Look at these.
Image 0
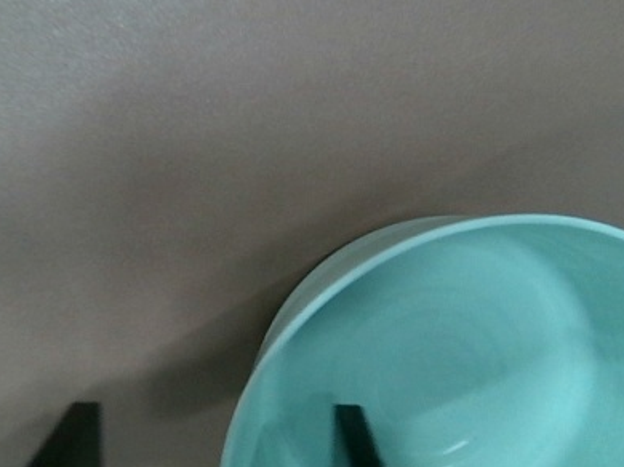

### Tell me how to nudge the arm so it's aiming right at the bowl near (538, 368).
8.9 centimeters right / 1.4 centimeters up

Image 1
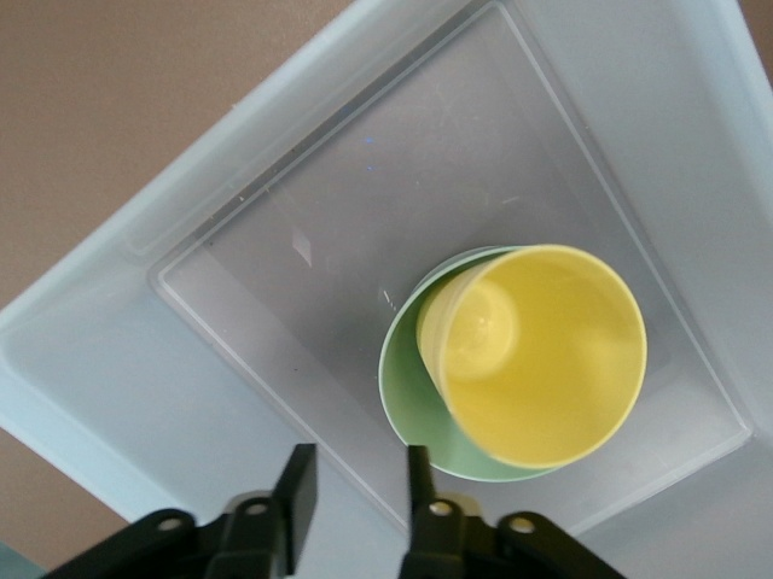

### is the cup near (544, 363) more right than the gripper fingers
Yes

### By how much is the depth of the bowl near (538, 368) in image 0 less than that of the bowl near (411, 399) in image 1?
6.9 centimeters

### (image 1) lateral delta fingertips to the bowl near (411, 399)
2.1 centimeters right

